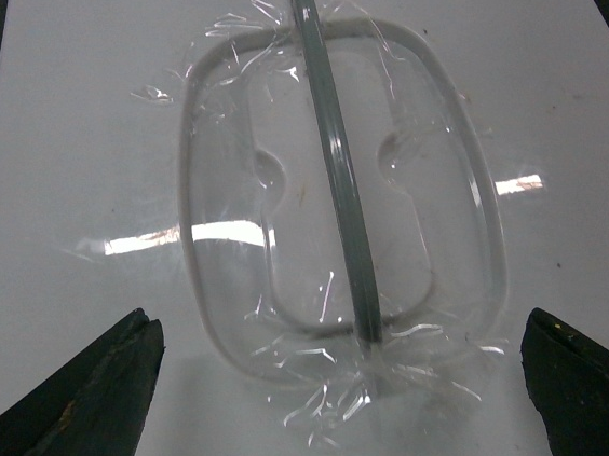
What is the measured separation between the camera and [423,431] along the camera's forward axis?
0.12m

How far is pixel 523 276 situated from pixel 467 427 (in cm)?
4.7

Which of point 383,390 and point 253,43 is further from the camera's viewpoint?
point 253,43

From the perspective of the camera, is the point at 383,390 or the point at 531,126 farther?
the point at 531,126

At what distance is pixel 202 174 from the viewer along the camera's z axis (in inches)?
5.51

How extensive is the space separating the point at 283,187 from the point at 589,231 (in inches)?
3.84

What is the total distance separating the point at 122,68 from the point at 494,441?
0.17 meters

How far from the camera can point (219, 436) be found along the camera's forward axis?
0.12m

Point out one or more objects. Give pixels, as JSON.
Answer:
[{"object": "clear recessed panel", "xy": [229, 253]}]

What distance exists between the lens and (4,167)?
144 mm

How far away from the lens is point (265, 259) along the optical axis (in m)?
0.13

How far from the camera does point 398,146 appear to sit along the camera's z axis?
0.14 metres

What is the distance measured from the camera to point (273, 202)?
0.13m

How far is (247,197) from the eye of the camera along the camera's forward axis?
0.14 metres

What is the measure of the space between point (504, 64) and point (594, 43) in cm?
3.7

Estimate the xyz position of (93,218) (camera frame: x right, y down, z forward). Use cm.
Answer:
(-6.8, -0.3, 13.8)

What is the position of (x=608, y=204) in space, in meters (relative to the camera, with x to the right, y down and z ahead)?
(0.098, -0.008, 0.141)
